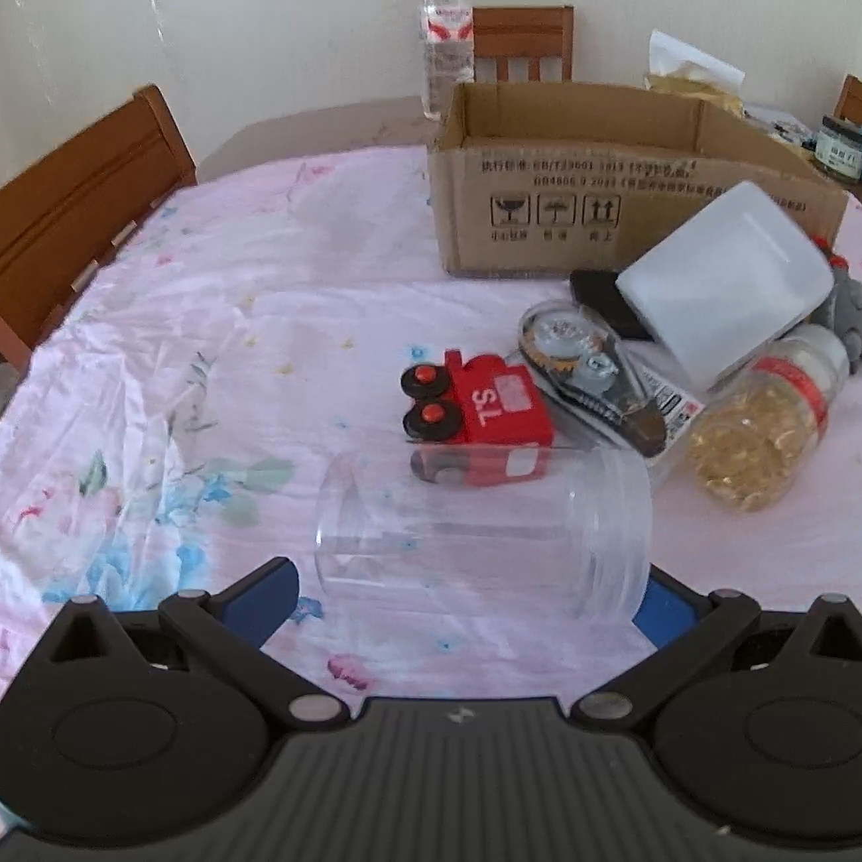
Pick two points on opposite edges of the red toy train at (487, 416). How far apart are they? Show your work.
Actual size ≈ 5.1 cm
Endpoints: (403, 422), (546, 412)
Apparent size = √((546 - 403)² + (422 - 412)²) = 143 px
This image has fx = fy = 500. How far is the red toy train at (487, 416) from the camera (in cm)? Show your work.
Depth = focal length · actual size / apparent size = 500 · 5.1 / 143 = 17.8 cm
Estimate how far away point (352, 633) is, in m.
0.15
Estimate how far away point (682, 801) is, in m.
0.04
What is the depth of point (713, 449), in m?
0.17
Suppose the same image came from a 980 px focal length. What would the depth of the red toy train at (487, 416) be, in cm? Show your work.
Depth = focal length · actual size / apparent size = 980 · 5.1 / 143 = 35.0 cm
